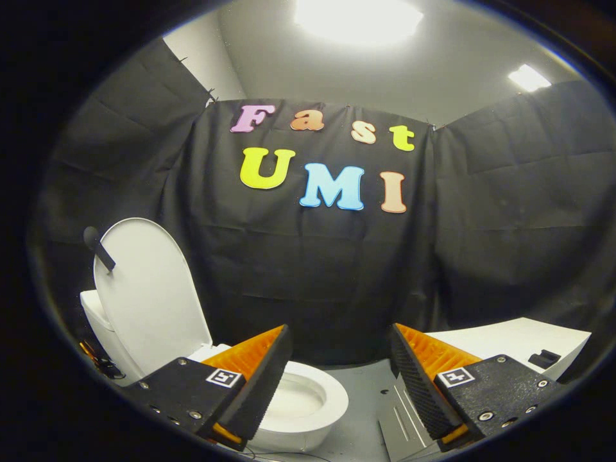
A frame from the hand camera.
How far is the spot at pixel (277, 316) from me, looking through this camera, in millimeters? It's 1074 mm away.
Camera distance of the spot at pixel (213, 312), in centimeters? I'd estimate 106.6 cm.
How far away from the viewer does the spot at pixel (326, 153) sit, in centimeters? About 124.2 cm from the camera.
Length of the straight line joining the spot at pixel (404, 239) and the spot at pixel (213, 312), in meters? My estimate is 1.252 m.
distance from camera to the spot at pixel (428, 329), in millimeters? That's 989 mm.
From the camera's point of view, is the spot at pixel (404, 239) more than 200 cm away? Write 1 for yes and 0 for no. 0
